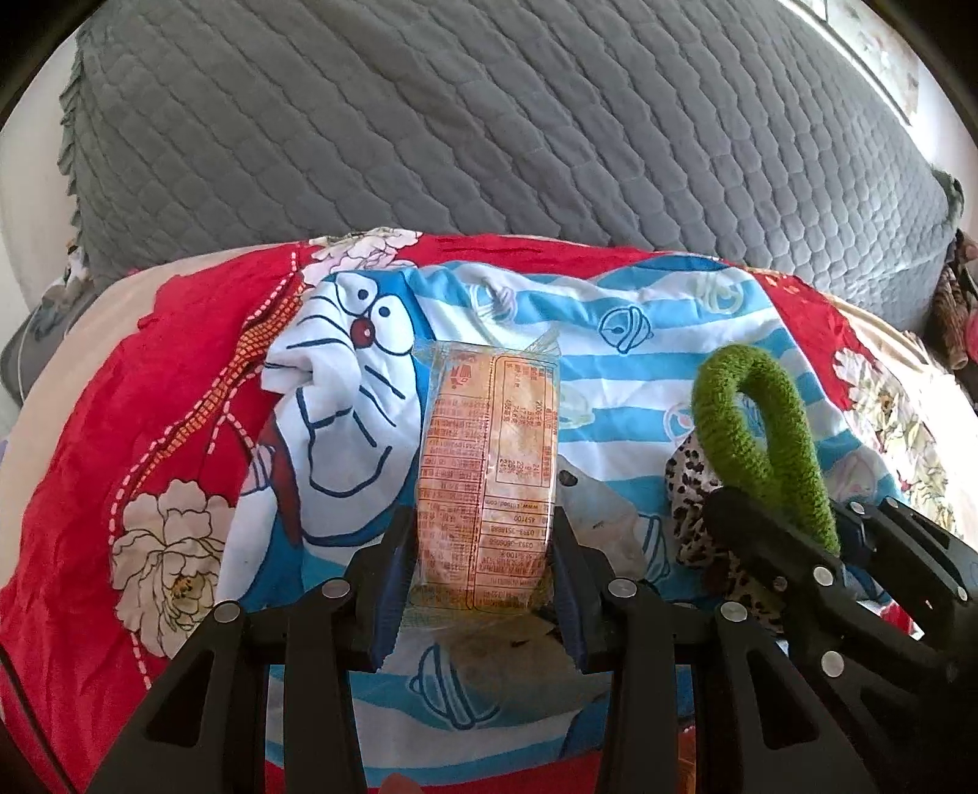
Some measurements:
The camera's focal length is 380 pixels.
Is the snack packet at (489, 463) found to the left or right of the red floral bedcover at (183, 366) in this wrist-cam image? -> right
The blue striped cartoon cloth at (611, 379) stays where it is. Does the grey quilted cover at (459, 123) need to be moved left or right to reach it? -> right
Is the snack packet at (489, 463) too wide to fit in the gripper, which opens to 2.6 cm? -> yes
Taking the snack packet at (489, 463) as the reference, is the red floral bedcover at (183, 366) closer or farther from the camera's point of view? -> farther
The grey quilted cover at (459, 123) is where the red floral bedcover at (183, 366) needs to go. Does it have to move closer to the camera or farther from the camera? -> farther
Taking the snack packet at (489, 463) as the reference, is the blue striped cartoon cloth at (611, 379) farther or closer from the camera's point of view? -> farther
